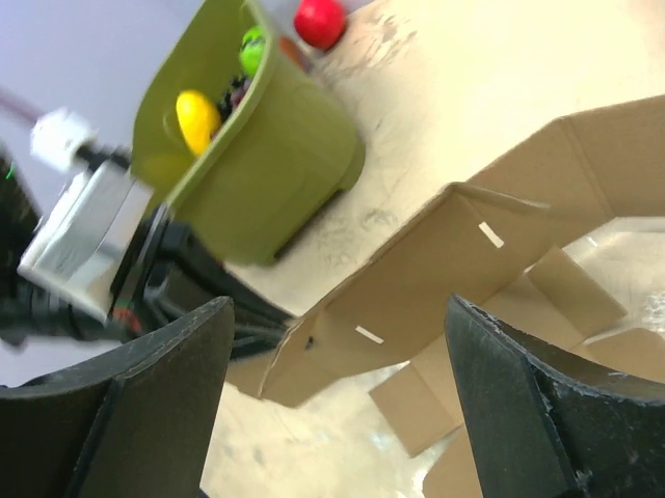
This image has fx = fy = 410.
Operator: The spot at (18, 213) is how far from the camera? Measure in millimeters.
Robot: 214mm.
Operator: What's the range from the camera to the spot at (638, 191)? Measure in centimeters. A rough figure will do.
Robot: 23cm.
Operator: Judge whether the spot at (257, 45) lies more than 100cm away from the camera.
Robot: No.
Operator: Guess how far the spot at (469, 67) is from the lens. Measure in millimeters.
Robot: 420mm.
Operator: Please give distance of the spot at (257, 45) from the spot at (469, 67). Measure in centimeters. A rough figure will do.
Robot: 32cm.
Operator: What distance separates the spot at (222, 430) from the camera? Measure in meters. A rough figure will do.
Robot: 0.49m.
